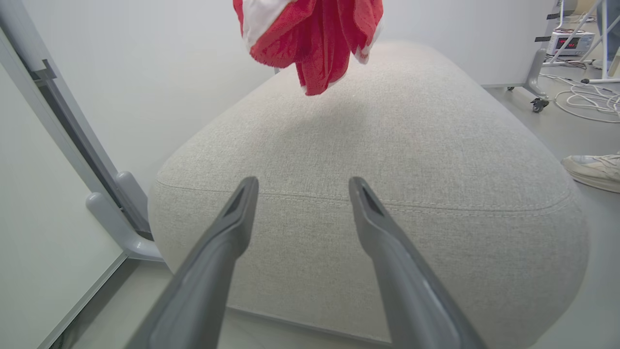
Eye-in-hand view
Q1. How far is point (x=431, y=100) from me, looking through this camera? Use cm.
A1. The depth is 33.9 cm.

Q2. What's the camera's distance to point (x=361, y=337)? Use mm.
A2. It's 319 mm away.

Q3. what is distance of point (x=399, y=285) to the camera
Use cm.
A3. Depth: 6.1 cm.

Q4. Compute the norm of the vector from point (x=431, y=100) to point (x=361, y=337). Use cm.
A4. Estimated: 34.9 cm.

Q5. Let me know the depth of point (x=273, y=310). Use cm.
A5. Roughly 33.8 cm.

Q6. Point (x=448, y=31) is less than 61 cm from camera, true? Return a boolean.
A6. false

